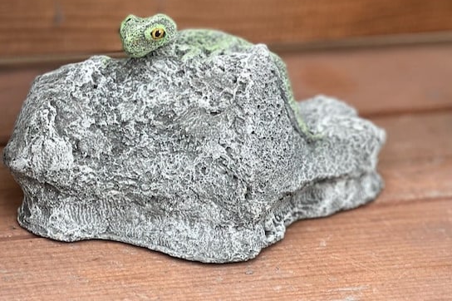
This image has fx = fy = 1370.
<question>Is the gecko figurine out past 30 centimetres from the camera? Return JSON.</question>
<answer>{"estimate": true}</answer>
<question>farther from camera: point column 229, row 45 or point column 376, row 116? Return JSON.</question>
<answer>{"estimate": "point column 376, row 116"}</answer>
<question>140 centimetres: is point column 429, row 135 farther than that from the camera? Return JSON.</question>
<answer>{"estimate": false}</answer>
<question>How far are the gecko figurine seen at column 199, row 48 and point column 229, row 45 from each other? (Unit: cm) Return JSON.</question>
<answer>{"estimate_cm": 2.0}</answer>
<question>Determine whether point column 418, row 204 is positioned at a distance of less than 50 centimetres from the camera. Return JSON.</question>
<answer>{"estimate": false}</answer>
